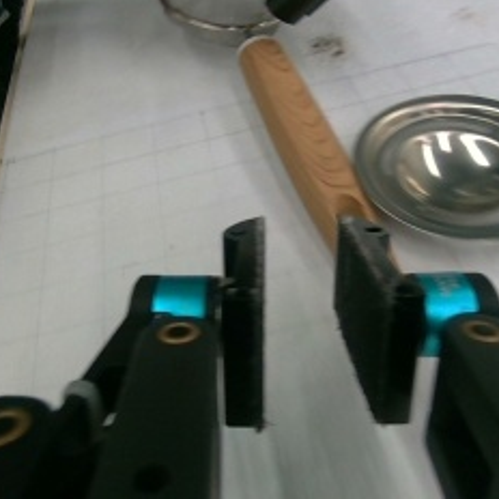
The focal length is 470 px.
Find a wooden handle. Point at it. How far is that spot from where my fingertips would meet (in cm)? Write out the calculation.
Where the fingertips would meet: at (291, 267), depth ≈ 11.2 cm
Wooden handle: at (306, 143), depth ≈ 16.9 cm
Forward = object depth − fingertip depth = 16.9 − 11.2 = 5.7 cm
Right of the fingertips ≈ 1.0 cm
Down from the fingertips ≈ -4.1 cm
Total distance = √(forward² + right² + down²) = √(5.7² + 1.0² + (-4.1)²) = 7.1 cm
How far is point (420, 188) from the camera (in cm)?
16.0
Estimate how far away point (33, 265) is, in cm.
17.9
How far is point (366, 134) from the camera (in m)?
0.176
